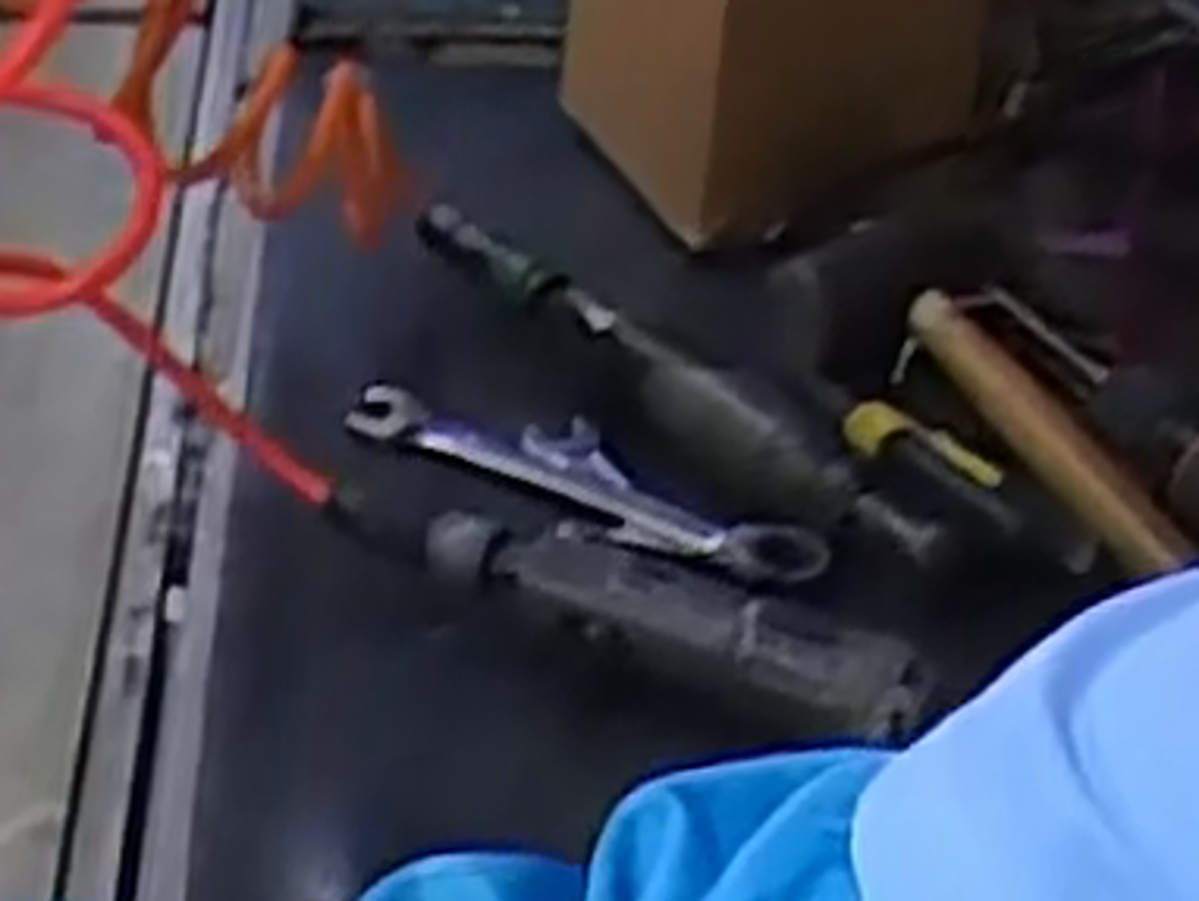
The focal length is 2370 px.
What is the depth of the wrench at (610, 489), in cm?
86.6
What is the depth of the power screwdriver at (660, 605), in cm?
77.7
